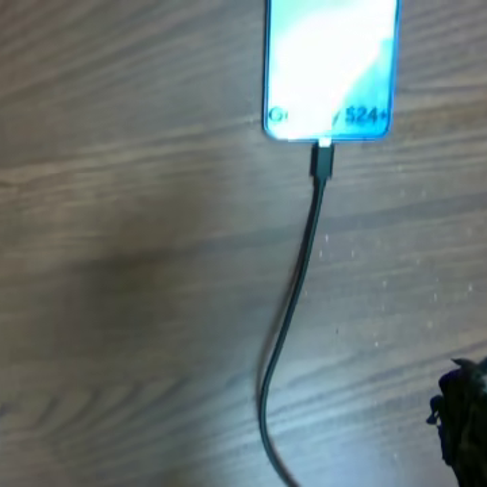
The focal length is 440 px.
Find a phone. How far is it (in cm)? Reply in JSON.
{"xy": [332, 35], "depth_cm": 25.6}
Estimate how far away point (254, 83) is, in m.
0.270
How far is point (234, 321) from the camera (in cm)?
29.5
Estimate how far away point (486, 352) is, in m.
0.288
